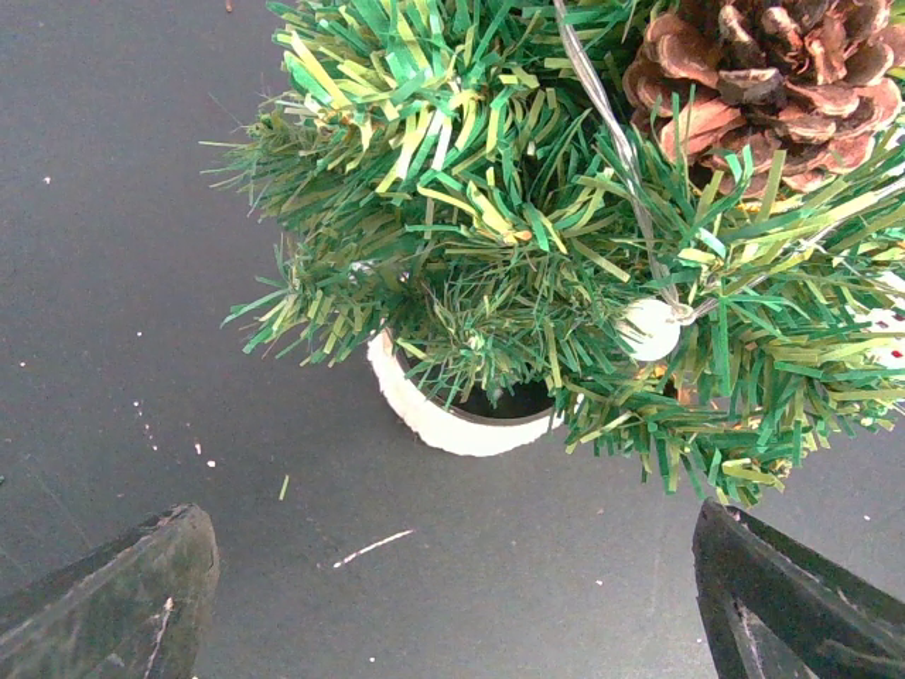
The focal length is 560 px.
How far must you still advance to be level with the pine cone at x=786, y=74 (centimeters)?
I'd say 2.2 cm.

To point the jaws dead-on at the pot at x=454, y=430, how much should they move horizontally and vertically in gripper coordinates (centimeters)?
The gripper should go 0.3 cm left and 8.1 cm down.

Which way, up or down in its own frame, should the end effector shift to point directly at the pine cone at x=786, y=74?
It's up in the gripper's frame.

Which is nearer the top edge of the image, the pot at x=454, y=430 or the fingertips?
The pot at x=454, y=430 is nearer the top of the image than the fingertips.

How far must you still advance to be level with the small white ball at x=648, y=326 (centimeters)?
I'd say 4.7 cm.

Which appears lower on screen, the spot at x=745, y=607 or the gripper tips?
The spot at x=745, y=607 is lower in the camera image.

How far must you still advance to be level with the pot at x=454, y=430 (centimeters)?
I'd say 15.0 cm.

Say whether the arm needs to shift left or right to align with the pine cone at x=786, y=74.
Right for the pine cone at x=786, y=74.

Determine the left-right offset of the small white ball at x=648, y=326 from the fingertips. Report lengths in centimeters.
Around 4.4 cm right.

